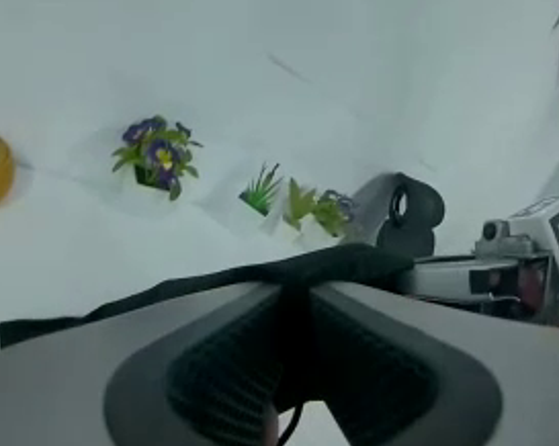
Does the gap between the lens and point (127, 287) exceed 0.16 meters? Answer in JSON.
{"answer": true}
How far into the scene is point (162, 136), counting from the camera? (Unit: metres) Answer in JSON.
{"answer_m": 0.400}
How far is point (220, 134) from where the picture was taken? (Unit: metres) Answer in JSON.
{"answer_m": 0.508}
What's the z-distance of point (357, 50) from the camera? (Unit: metres) Answer in JSON.
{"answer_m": 0.525}
What's the straight distance from point (220, 134) over to point (127, 287)? (Unit: metres) Answer in JSON.
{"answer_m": 0.281}
